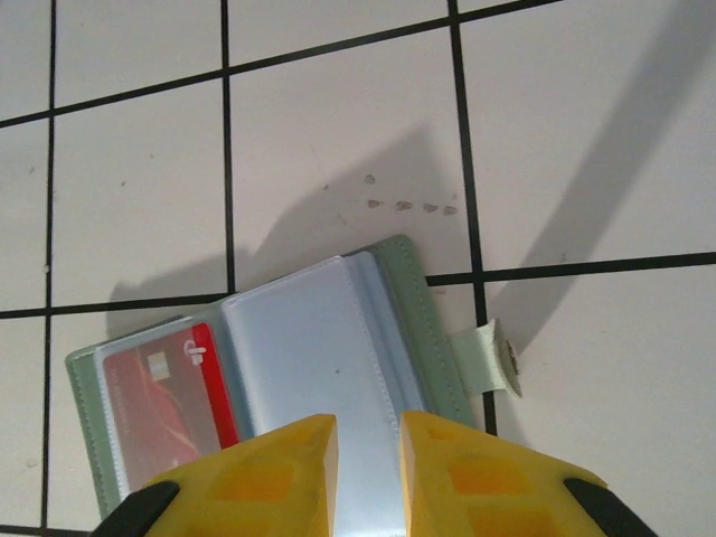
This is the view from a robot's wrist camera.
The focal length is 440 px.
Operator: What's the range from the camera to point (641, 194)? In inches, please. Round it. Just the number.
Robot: 6
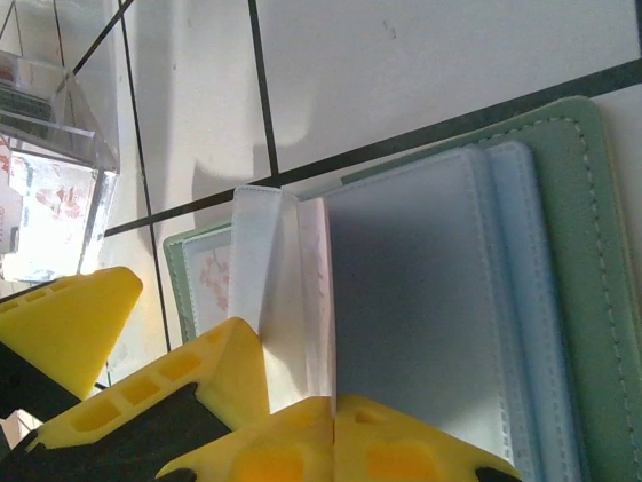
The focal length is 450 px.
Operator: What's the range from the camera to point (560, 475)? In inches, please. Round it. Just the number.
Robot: 3
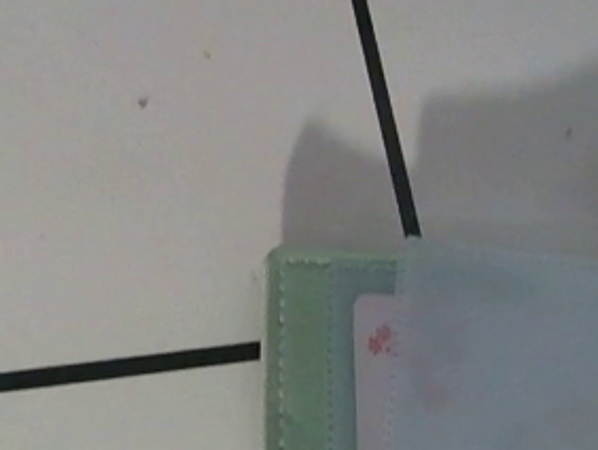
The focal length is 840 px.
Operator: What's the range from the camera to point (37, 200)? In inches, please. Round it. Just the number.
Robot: 7
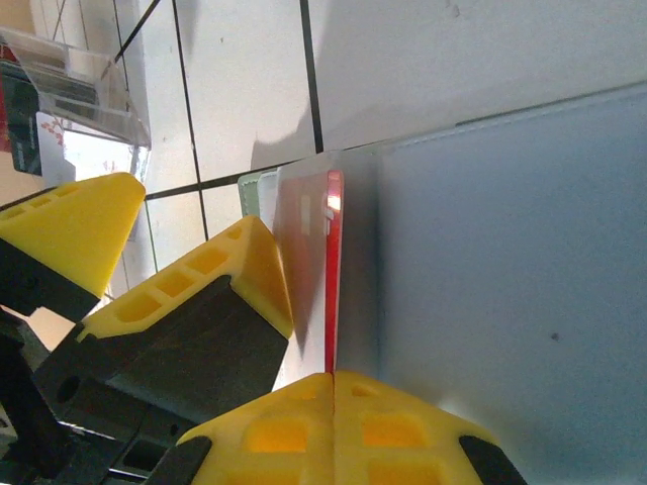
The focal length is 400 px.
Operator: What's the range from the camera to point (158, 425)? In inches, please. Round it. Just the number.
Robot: 4
